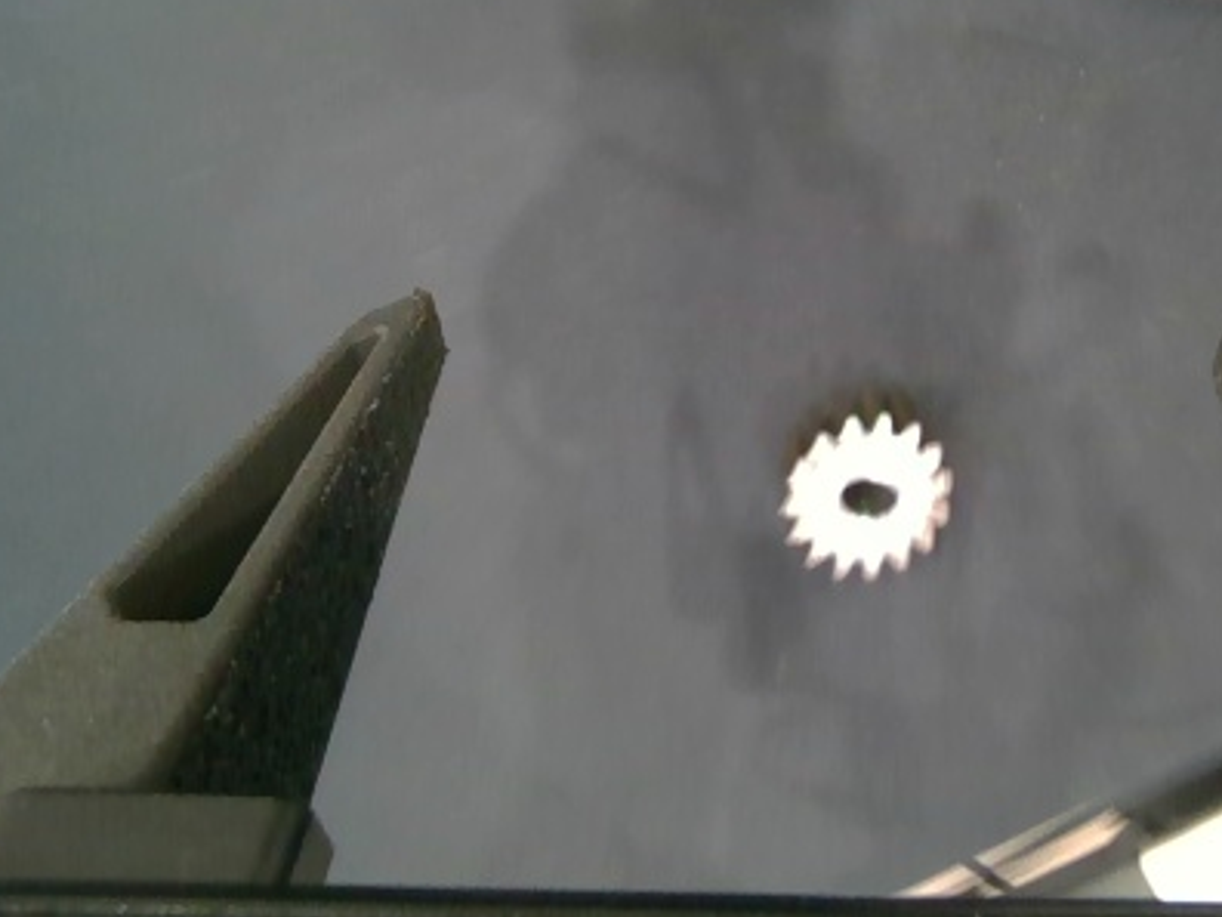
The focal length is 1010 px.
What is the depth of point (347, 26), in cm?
22.7
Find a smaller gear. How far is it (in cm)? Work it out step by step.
Pixel: (865, 507)
Opposite edges: (788, 497), (948, 497)
Size in pixels = 948 − 788 = 160 px
Real size ≈ 4.0 cm
Depth = focal length × real size ÷ size in pixels = 1010 × 4.0 ÷ 160 = 25.2 cm
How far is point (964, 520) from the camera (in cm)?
28.1
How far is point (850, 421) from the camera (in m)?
0.245
